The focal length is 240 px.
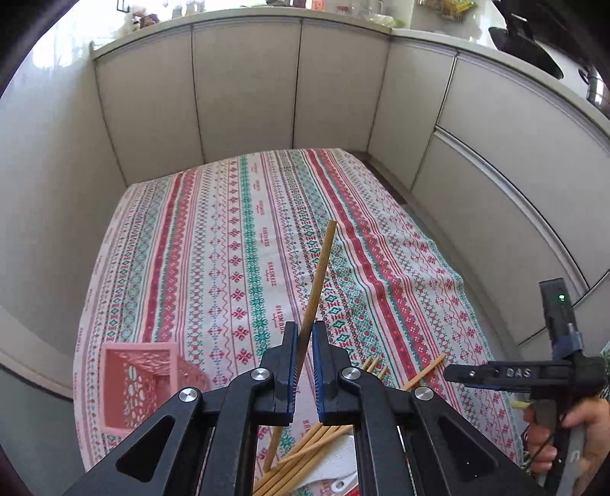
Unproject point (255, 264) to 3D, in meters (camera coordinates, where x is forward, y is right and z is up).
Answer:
(0.331, -0.073, 0.005)

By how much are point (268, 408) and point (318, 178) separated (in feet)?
1.546

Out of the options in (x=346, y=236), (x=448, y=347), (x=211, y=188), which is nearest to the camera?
(x=448, y=347)

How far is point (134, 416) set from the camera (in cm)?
14.0

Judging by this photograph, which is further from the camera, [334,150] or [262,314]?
[334,150]

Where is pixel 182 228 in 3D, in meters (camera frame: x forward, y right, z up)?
(0.360, -0.214, 0.067)

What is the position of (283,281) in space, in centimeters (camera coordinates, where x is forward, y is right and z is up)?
(31.7, -3.2, -1.8)

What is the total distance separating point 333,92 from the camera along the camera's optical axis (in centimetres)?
80.3

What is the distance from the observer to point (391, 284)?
31.4 centimetres

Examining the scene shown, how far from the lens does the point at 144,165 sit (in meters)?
0.779

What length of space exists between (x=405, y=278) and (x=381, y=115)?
95.8 cm

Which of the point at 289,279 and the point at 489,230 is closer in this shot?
the point at 289,279

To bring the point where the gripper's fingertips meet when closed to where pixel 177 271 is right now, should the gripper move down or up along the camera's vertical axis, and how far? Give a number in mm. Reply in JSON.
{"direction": "up", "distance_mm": 30}

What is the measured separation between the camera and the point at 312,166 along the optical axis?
1.624ft

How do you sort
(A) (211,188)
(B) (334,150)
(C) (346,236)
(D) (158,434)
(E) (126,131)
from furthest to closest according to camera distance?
(E) (126,131) → (B) (334,150) → (A) (211,188) → (C) (346,236) → (D) (158,434)

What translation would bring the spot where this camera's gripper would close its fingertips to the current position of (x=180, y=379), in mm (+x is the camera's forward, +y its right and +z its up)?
(13, -94, -48)

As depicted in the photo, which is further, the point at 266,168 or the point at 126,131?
the point at 126,131

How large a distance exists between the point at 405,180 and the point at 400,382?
2.980ft

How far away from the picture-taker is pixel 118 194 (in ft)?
2.410

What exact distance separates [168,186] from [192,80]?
55.9 cm

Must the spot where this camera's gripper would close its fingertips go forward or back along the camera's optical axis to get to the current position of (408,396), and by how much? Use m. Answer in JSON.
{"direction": "back", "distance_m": 0.067}

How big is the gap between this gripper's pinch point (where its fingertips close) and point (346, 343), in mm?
154

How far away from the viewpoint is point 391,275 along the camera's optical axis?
0.335 meters

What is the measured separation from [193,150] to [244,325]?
35.46 inches

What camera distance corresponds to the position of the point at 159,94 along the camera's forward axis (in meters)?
0.574

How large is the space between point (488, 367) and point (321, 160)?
0.521 m

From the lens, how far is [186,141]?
2.578ft
